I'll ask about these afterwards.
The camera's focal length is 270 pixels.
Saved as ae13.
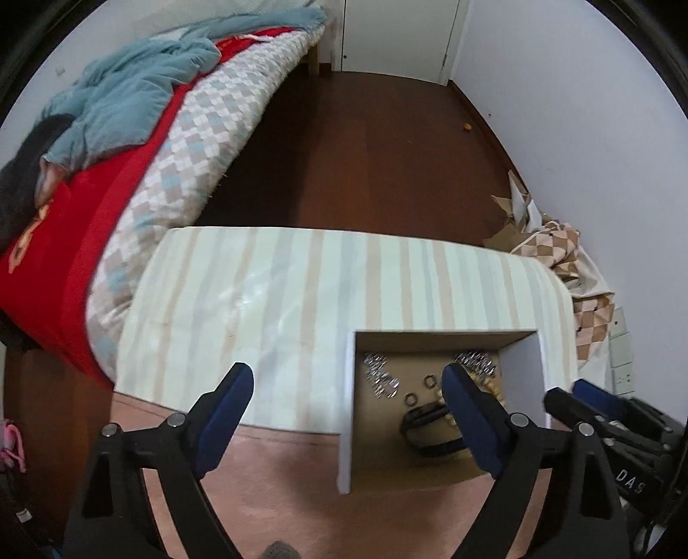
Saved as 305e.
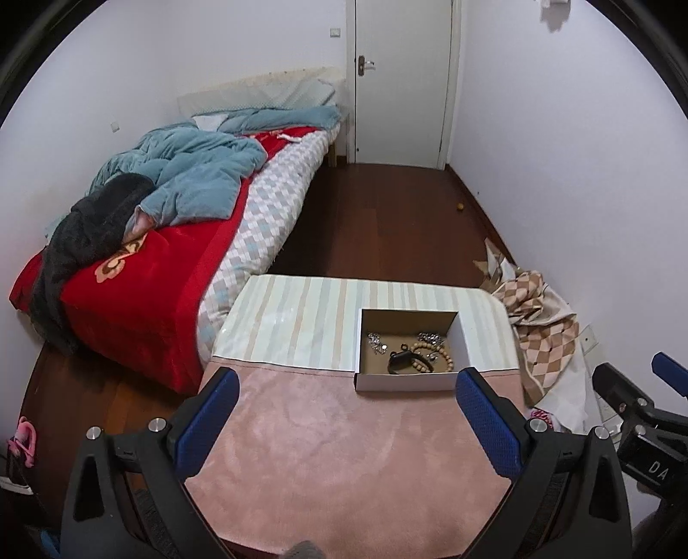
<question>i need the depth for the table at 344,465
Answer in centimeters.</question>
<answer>32.7</answer>
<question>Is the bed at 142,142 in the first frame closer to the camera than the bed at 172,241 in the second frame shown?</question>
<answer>yes</answer>
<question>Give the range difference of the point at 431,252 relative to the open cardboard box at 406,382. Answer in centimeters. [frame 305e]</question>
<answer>100.1</answer>
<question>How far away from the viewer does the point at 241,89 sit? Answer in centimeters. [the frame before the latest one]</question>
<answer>46.8</answer>
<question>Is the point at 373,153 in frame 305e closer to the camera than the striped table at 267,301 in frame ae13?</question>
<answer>no</answer>
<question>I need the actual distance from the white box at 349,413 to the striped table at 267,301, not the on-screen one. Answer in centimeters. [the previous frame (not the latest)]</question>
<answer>15.2</answer>
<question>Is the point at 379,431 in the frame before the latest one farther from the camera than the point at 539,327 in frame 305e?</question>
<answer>no</answer>
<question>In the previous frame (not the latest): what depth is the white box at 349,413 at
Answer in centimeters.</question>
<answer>16.3</answer>
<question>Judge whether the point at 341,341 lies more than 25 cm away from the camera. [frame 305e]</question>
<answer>yes</answer>
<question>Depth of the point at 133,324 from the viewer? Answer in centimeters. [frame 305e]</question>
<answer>46.9</answer>
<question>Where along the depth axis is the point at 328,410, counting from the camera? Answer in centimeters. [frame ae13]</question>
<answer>22.7</answer>
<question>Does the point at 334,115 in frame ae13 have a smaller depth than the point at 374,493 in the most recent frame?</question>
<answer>no</answer>
